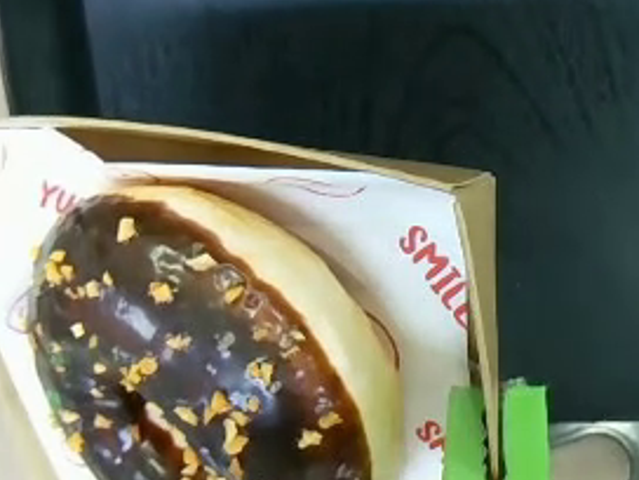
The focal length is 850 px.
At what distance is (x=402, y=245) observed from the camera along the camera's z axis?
5.57 inches

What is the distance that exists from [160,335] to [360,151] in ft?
0.40

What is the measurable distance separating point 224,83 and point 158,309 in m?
0.12

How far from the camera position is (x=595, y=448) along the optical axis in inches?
10.96

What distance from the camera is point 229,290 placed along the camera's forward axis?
0.14 m

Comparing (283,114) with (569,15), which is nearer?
(569,15)

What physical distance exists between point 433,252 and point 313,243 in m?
0.02

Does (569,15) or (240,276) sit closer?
(240,276)

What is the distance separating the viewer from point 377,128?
0.25 m

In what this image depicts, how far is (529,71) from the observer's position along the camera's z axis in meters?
0.23

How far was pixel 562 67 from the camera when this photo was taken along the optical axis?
0.23m

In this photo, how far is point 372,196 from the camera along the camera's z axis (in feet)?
0.46

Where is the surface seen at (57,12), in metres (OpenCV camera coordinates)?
(-0.084, -0.069, 0.253)

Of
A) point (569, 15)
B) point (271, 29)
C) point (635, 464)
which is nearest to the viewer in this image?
point (569, 15)

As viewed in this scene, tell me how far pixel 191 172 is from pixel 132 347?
0.110 ft

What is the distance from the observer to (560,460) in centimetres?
28.1

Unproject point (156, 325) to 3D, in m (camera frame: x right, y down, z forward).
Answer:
(-0.029, 0.015, 0.149)

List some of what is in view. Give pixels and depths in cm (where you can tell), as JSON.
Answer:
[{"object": "box", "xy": [315, 170]}, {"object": "brown donut", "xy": [198, 372], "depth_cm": 14.8}]
